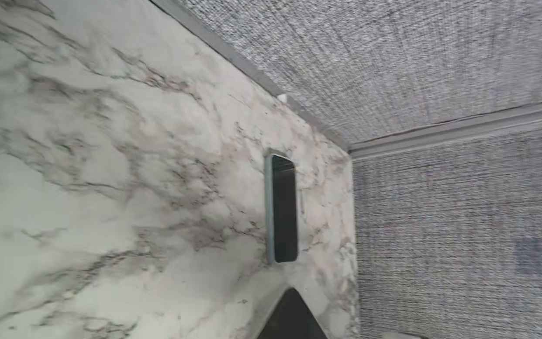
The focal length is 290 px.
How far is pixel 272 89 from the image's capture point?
1.564 ft

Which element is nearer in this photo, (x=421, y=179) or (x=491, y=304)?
(x=491, y=304)

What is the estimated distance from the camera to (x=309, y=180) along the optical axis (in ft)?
1.80

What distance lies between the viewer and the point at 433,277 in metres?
0.68

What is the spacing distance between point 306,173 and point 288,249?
156 mm

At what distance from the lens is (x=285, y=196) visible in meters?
0.44

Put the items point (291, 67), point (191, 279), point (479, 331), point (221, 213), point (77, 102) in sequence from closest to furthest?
point (77, 102) → point (191, 279) → point (221, 213) → point (291, 67) → point (479, 331)

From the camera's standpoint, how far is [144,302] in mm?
235

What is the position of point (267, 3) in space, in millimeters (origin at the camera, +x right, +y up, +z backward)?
(-4, 185, -378)

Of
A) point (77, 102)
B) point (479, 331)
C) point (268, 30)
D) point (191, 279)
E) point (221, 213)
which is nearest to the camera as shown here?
point (77, 102)

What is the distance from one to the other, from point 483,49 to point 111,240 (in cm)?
55.6

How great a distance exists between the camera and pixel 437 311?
662mm

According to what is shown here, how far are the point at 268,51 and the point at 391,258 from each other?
561 mm

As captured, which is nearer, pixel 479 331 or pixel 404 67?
pixel 404 67

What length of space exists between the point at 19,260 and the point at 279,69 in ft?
1.36

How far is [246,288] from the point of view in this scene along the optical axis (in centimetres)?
35.1

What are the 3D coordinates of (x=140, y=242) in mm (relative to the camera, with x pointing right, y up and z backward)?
(-112, -59, -242)

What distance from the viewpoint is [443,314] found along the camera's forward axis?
65.6 centimetres

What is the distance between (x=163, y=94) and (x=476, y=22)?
41.7 centimetres

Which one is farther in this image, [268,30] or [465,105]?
[465,105]

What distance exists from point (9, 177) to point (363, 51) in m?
0.46

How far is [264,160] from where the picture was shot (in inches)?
16.86

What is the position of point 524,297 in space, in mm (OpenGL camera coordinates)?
(518, -247, -591)
